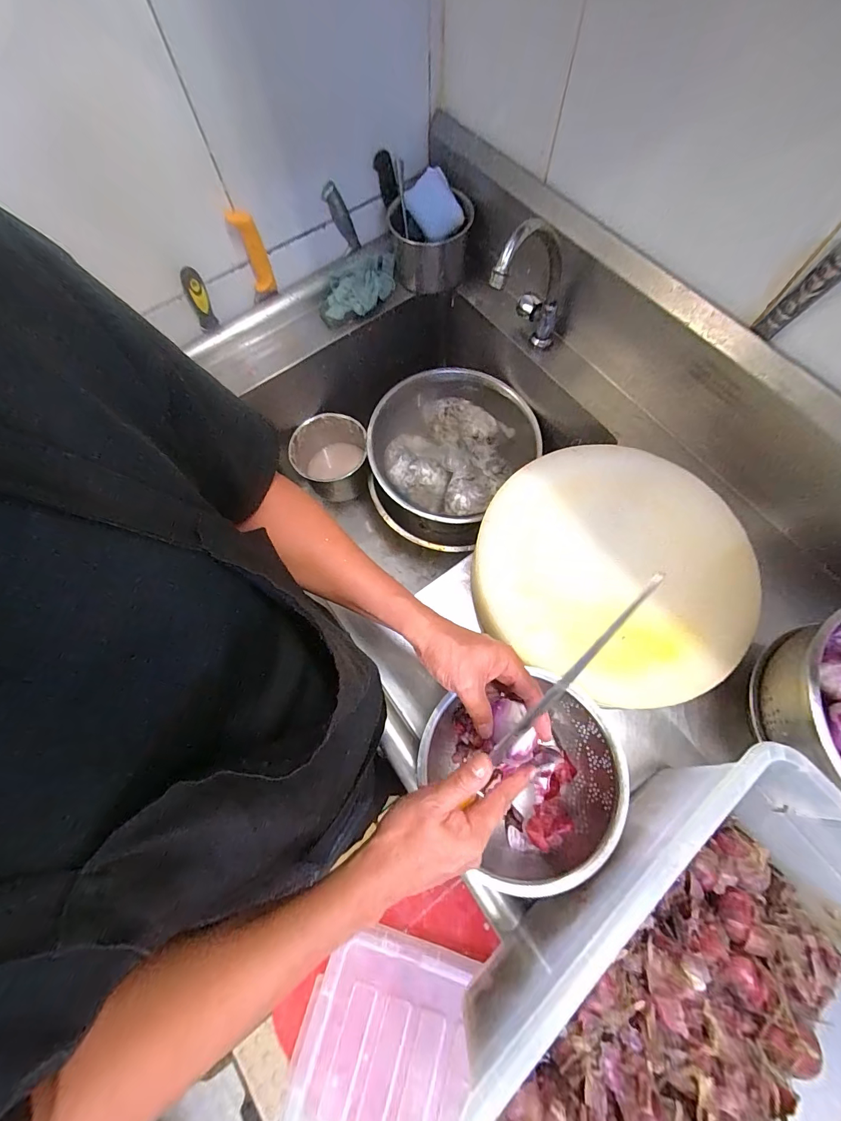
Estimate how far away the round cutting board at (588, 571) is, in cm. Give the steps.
Endpoints: (470, 576), (761, 576)
Physical size: about 38.4 cm
Size in the image = 761 - 470 = 291 px
Focal length: about 410 px
Depth = focal length * physical size / size in the image = 410 * 38.4 / 291 = 54.1 cm
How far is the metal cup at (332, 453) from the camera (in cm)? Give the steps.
Endpoints: (327, 412), (327, 502)
Physical size: about 20.8 cm
Size in the image = 502 - 412 = 90 px
Depth = focal length * physical size / size in the image = 410 * 20.8 / 90 = 94.8 cm
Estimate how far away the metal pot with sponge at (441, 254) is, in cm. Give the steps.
Endpoints: (449, 185), (449, 291)
Physical size: about 19.3 cm
Size in the image = 291 - 185 = 106 px
Depth = focal length * physical size / size in the image = 410 * 19.3 / 106 = 74.7 cm
